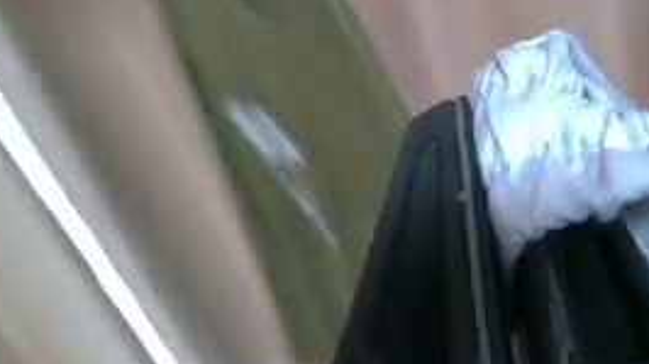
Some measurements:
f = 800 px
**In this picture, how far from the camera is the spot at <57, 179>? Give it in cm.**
Roughly 75.8 cm

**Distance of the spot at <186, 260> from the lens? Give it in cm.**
Roughly 84.8 cm

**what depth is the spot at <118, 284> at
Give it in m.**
Roughly 0.829 m

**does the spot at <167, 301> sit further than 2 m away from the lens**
No

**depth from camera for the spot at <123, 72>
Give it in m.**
Roughly 0.744 m

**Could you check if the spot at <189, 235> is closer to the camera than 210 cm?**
Yes

